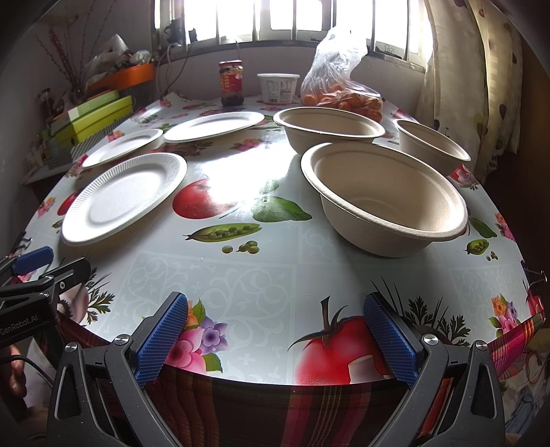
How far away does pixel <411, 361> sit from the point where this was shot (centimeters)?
5.4
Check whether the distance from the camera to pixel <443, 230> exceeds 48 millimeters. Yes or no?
Yes
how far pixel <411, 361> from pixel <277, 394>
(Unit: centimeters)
6.1
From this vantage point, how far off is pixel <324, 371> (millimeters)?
85
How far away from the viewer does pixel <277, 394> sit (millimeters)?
78
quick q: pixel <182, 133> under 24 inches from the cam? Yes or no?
Yes
